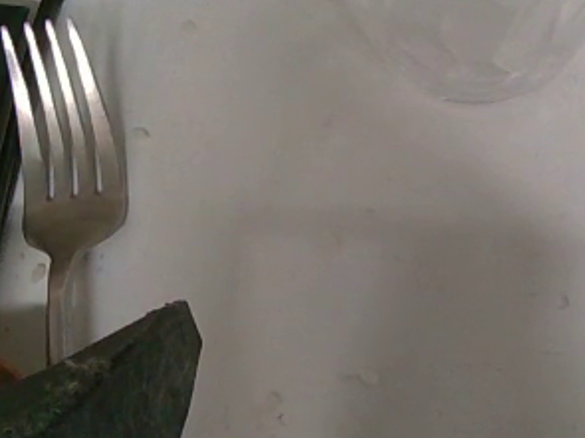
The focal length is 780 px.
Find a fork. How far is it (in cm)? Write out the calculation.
Position in the image: (72, 159)
Opposite edges: (25, 194), (125, 183)
Size in the image = √((125 - 25)² + (194 - 183)²) = 101 px
Physical size ≈ 2.5 cm
Depth = focal length · physical size / size in the image = 780 · 2.5 / 101 = 19.3 cm
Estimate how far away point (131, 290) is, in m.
0.192
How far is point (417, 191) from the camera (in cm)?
19.0
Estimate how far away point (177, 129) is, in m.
0.201
